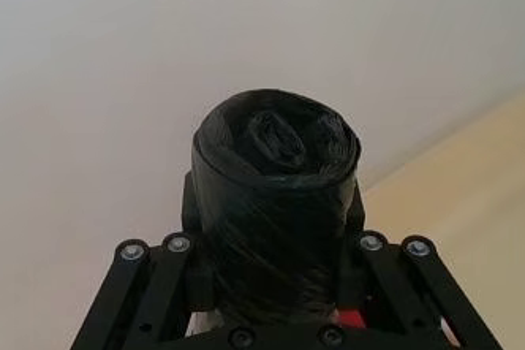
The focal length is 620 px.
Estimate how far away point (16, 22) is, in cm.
34.2
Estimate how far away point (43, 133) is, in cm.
37.3
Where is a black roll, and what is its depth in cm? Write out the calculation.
Pixel: (275, 154)
Edges: (198, 207), (348, 207)
Apparent span = 348 − 198 = 150 px
True span ≈ 3.8 cm
Distance = focal length × true span ÷ apparent span = 620 × 3.8 ÷ 150 = 15.7 cm
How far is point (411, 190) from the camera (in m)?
0.54
